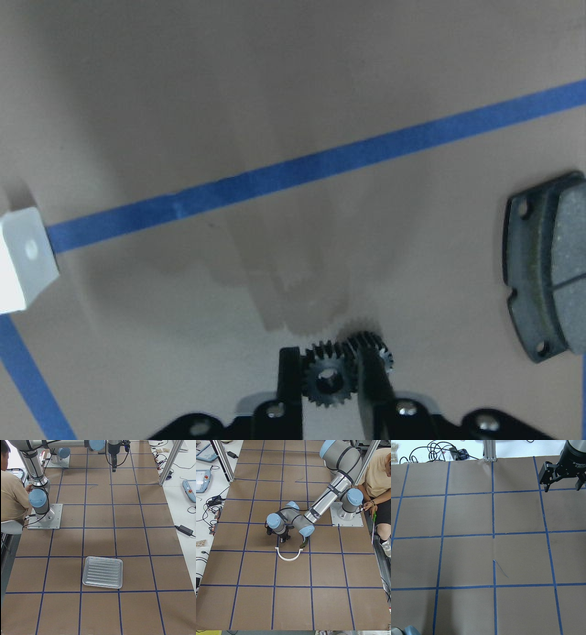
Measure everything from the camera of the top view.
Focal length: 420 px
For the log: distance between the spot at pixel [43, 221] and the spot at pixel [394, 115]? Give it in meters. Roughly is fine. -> around 0.13 m
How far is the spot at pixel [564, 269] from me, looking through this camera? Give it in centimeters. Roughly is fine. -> around 18 cm
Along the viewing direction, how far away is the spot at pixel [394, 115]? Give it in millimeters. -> around 156 mm
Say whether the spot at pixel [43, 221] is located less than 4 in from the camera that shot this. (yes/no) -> no
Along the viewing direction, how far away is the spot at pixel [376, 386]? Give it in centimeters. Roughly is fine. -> around 13 cm
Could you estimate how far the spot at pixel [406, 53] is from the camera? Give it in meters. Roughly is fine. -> around 0.15 m
